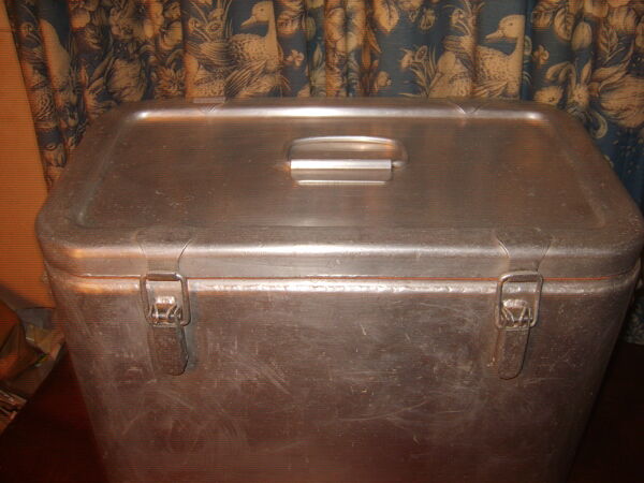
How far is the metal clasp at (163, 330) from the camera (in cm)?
60.6
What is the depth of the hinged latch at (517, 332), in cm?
60.7
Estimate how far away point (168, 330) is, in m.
0.59
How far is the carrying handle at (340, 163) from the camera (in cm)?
68.4
